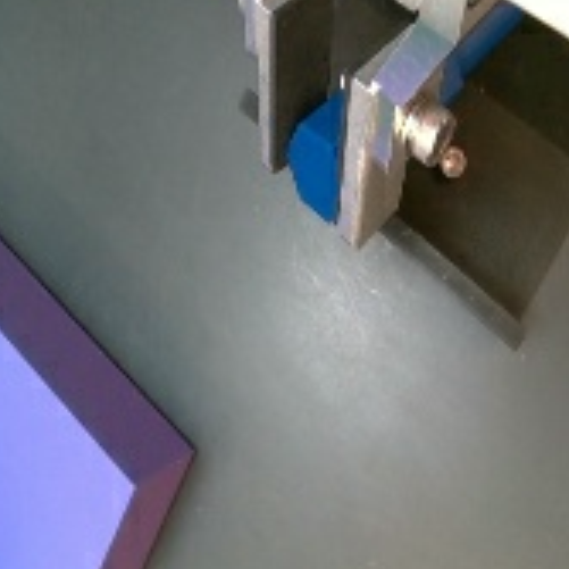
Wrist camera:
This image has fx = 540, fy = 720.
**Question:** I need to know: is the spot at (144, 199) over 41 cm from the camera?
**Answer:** No

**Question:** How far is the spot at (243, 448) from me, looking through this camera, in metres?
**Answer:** Approximately 0.258 m

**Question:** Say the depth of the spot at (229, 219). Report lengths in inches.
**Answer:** Approximately 10.3 in

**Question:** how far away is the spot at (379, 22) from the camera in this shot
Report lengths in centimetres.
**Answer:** Approximately 22.9 cm

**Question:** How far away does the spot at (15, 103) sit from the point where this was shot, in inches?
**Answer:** Approximately 12.0 in

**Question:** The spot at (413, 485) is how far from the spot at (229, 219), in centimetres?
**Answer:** Approximately 12.5 cm

